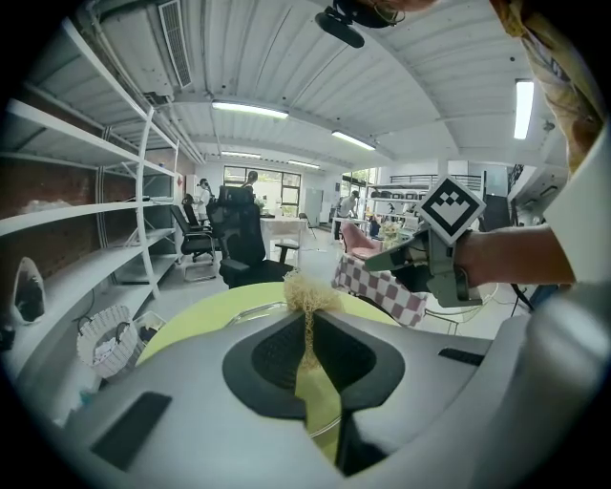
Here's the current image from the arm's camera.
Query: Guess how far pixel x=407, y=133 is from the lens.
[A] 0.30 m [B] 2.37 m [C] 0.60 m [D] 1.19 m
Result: [B] 2.37 m
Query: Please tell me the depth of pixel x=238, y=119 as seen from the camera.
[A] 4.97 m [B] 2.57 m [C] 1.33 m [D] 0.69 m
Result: [B] 2.57 m
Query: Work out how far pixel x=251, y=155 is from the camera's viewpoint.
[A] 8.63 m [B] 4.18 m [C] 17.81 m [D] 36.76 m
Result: [B] 4.18 m
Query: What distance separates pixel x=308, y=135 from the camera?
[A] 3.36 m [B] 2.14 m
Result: [A] 3.36 m
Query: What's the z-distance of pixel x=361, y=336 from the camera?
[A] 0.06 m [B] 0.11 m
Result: [A] 0.06 m
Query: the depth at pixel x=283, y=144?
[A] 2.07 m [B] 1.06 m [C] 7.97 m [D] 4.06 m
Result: [D] 4.06 m
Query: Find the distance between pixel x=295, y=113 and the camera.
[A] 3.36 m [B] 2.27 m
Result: [B] 2.27 m
